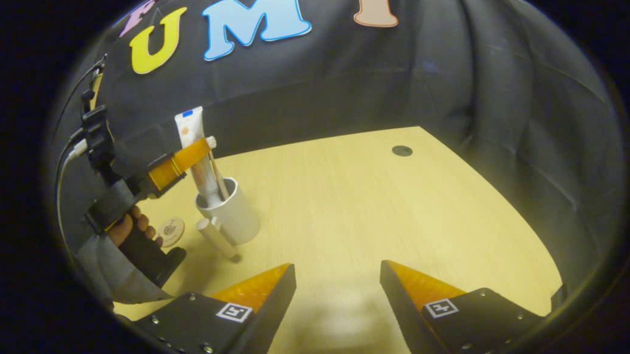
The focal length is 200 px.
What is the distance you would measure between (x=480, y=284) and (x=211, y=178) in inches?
17.47

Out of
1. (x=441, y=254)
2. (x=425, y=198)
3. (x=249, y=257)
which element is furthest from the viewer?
(x=425, y=198)

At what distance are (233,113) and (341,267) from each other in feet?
1.92

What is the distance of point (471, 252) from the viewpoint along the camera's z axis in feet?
0.68

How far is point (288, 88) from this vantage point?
0.53 m

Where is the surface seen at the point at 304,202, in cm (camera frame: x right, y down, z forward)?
(-2.1, 5.5, 37.2)

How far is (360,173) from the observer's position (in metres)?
0.41

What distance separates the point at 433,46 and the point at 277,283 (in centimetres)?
72.0

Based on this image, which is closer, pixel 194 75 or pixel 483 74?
pixel 483 74

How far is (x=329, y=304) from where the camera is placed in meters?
0.20

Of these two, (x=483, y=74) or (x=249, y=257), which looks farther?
(x=483, y=74)

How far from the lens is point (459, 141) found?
1.706 ft

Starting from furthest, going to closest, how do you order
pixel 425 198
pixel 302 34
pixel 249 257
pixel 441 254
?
1. pixel 302 34
2. pixel 425 198
3. pixel 249 257
4. pixel 441 254

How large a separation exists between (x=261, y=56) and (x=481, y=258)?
2.439 feet

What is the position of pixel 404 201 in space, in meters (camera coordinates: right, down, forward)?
(0.164, 0.052, 0.326)

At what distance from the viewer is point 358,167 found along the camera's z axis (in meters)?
0.44

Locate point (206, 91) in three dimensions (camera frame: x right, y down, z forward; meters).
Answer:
(-0.368, -0.314, 0.508)

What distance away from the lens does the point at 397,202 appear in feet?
1.08

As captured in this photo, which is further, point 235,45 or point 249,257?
point 235,45

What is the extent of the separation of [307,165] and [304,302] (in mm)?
342

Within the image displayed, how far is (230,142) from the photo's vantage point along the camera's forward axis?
0.63m

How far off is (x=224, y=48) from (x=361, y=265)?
71.3 centimetres

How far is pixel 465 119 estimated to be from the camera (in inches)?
18.52
